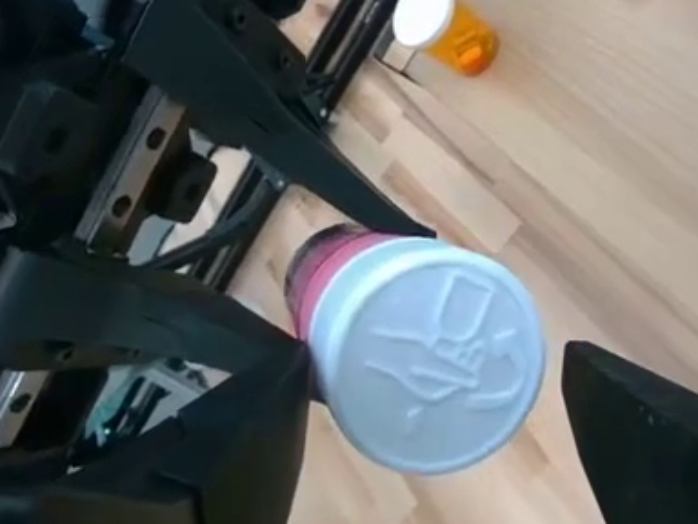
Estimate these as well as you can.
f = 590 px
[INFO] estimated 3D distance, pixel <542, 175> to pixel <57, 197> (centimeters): 29.9
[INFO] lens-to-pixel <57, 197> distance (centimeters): 14.9
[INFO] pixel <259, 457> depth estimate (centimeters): 7.6
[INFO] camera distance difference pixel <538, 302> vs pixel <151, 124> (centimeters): 36.3
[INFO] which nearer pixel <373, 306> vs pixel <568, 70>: pixel <373, 306>
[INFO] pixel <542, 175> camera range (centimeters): 37.1
